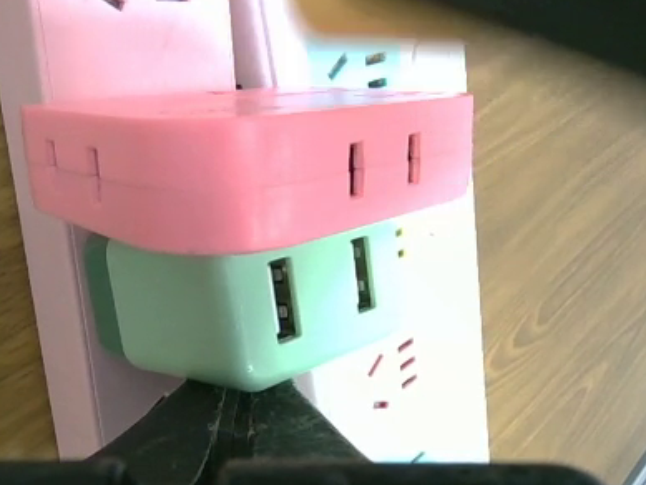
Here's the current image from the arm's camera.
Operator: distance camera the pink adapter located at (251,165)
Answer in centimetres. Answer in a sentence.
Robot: The pink adapter located at (251,165) is at a depth of 7.8 centimetres.
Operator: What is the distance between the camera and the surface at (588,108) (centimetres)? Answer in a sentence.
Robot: The z-distance from the camera to the surface at (588,108) is 33.2 centimetres.
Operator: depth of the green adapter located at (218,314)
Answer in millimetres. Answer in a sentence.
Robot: The range from the camera to the green adapter located at (218,314) is 96 millimetres.
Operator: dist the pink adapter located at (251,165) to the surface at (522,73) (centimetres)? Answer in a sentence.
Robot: The segment joining the pink adapter located at (251,165) and the surface at (522,73) has a length of 23.2 centimetres.
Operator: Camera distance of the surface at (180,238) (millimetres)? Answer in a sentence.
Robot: From where the picture was taken, the surface at (180,238) is about 80 millimetres away.
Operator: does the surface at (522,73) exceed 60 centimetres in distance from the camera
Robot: No.
